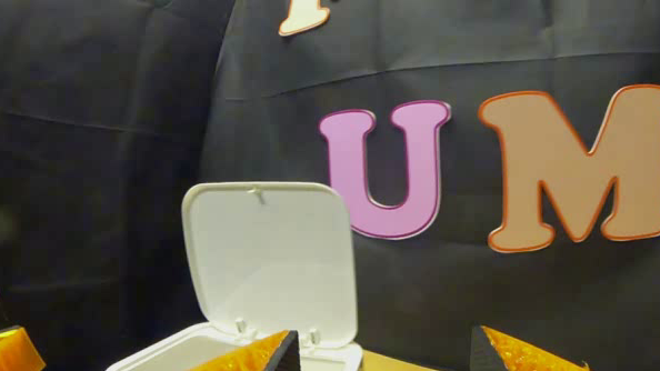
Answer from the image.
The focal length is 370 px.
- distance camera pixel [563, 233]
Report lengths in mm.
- It's 519 millimetres away.
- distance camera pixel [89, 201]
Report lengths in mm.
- It's 918 millimetres away.
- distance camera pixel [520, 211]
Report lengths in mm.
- It's 567 millimetres away.
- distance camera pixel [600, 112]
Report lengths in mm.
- It's 475 millimetres away.
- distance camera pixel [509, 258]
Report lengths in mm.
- It's 584 millimetres away.
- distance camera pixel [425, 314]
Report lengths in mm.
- It's 695 millimetres away.
